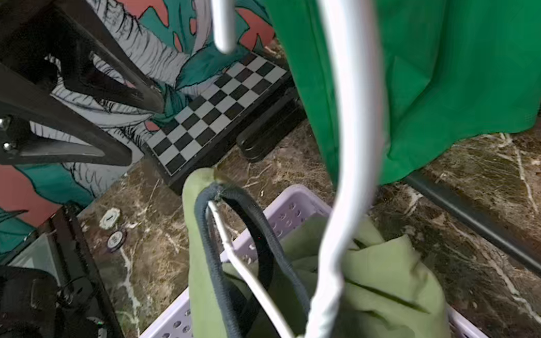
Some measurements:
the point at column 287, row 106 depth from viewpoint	0.553m
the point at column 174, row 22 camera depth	0.689m
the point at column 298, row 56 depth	0.313m
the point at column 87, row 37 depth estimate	0.238m
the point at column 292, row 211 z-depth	0.394m
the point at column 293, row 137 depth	0.558m
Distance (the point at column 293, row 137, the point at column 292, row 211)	0.189m
